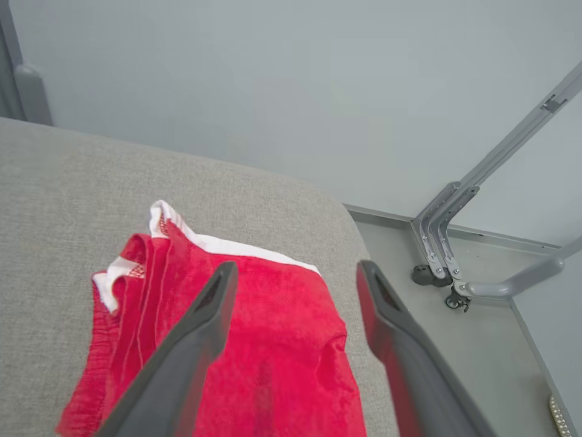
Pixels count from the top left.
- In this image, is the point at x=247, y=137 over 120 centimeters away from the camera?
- No
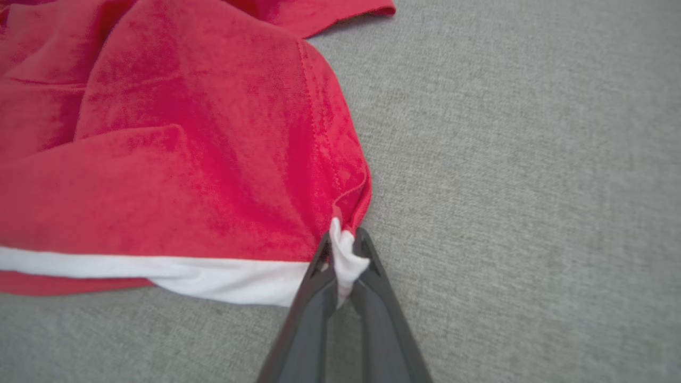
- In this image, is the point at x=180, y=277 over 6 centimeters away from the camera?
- Yes
